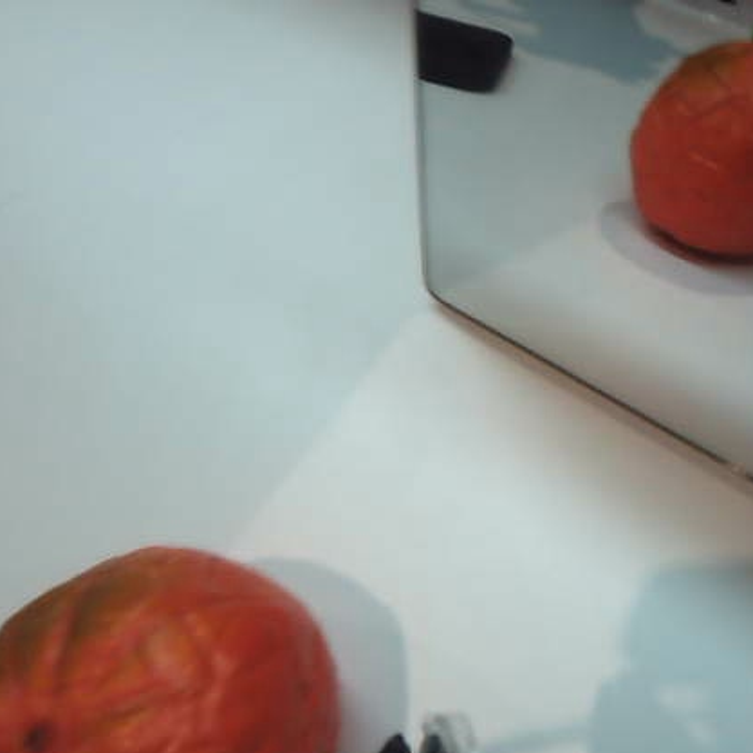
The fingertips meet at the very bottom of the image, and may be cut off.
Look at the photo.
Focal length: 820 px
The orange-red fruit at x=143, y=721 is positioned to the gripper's left.
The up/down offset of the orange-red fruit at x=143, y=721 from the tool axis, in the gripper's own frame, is 3.4 cm down.
